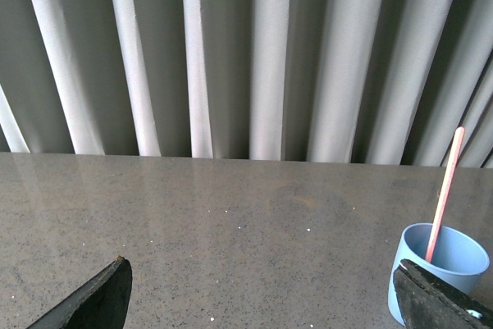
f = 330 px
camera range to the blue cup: 34.9 cm
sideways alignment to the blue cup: 23.8 cm to the right
